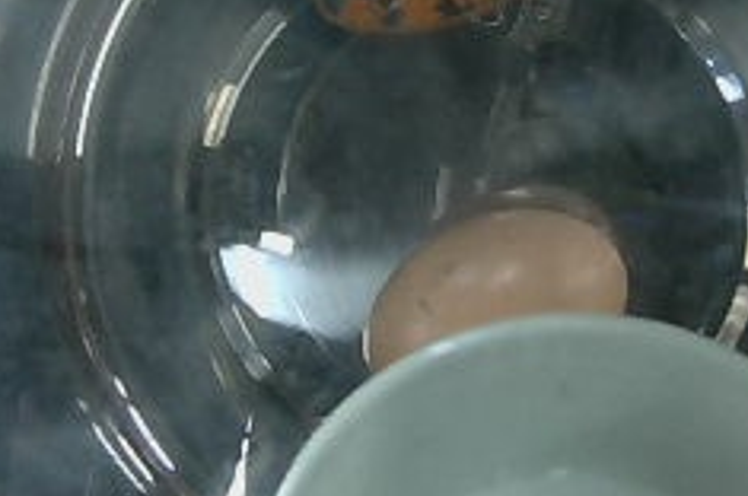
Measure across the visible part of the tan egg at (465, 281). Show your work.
Real span: about 4.8 cm
Endpoints: (377, 302), (616, 247)
Apparent span = sqrt((616 - 377)^2 + (302 - 247)^2) = 245 px
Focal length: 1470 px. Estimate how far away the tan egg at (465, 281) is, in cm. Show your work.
Depth = focal length * real span / apparent span = 1470 * 4.8 / 245 = 28.8 cm
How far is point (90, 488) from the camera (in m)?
0.25
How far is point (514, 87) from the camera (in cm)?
28.3
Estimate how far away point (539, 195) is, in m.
0.29
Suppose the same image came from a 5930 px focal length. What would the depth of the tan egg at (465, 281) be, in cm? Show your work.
Depth = focal length * real span / apparent span = 5930 * 4.8 / 245 = 116.2 cm
